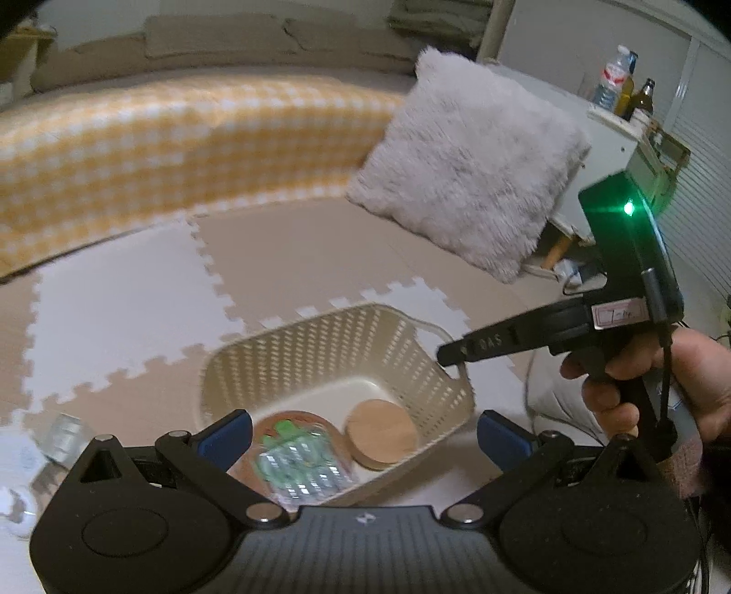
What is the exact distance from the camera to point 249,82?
0.449 m

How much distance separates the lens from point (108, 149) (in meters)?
0.321

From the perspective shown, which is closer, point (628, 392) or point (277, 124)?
point (628, 392)

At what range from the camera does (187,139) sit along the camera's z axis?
1.272ft

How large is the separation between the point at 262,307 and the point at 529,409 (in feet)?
1.150

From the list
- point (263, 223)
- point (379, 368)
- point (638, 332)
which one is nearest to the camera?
point (638, 332)

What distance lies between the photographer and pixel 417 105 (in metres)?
0.517

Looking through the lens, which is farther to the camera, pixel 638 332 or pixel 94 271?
pixel 94 271

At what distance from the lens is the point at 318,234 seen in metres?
0.543

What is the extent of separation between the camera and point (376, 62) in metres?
1.422

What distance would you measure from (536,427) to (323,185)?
1.852ft

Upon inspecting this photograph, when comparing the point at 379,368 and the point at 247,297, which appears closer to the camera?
the point at 379,368

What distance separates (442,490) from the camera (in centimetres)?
28.9

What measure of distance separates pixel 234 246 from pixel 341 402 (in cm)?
30.2

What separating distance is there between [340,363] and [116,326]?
277 millimetres

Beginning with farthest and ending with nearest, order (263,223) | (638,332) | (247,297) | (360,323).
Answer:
1. (263,223)
2. (247,297)
3. (360,323)
4. (638,332)

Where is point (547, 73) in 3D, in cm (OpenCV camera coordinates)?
(81.9, -116.1, 102.8)

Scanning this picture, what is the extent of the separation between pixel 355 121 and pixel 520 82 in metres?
0.378

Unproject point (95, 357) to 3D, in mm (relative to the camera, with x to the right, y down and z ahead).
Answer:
(-304, 28, 297)

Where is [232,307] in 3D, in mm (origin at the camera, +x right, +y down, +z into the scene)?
(-161, -31, 394)

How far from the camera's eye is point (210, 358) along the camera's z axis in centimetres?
22.7

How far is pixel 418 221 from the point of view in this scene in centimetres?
58.4

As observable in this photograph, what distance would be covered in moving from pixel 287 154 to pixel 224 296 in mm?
290
